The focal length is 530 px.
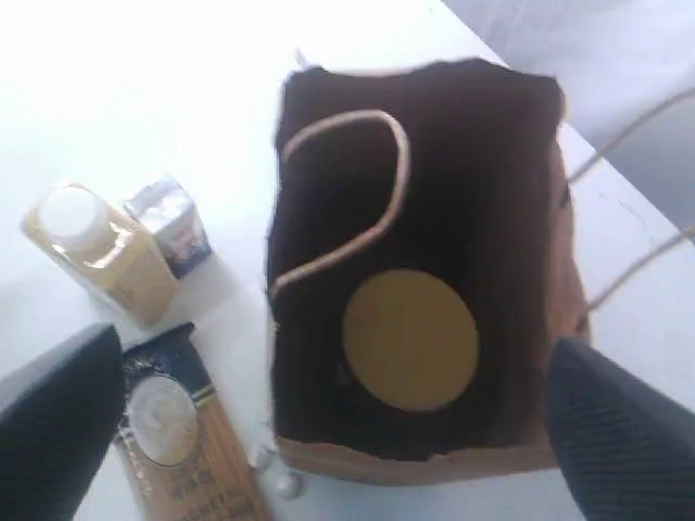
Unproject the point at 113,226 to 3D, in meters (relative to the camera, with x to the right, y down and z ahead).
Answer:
(-0.161, -0.007, 0.372)

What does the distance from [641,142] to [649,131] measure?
19 millimetres

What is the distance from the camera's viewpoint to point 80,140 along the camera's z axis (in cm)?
58.0

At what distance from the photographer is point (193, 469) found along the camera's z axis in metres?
0.432

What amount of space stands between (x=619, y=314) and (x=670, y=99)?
25.3cm

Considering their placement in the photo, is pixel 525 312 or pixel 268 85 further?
pixel 268 85

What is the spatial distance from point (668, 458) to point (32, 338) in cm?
53.4

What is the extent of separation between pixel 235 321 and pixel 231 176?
161 millimetres

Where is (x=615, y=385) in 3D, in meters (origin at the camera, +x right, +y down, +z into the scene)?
(0.043, 0.024, 0.087)

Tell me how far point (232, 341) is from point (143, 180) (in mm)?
199

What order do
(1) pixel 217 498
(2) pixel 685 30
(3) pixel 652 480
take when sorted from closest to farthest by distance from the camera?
(3) pixel 652 480 → (1) pixel 217 498 → (2) pixel 685 30

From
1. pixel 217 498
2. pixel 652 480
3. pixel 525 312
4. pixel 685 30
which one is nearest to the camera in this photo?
pixel 652 480

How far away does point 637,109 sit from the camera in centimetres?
65.6

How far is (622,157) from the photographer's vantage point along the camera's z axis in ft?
2.325

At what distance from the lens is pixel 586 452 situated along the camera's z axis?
0.092m

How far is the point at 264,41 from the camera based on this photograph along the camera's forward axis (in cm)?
65.4

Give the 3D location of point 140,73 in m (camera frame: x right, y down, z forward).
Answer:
(-0.239, -0.189, 0.624)

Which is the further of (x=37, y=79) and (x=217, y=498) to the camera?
(x=37, y=79)

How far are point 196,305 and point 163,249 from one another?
0.098m

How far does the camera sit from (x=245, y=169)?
1.907 feet

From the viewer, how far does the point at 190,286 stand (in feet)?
1.695

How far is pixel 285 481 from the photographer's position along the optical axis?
45.2 cm

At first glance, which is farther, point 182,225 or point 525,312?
point 182,225
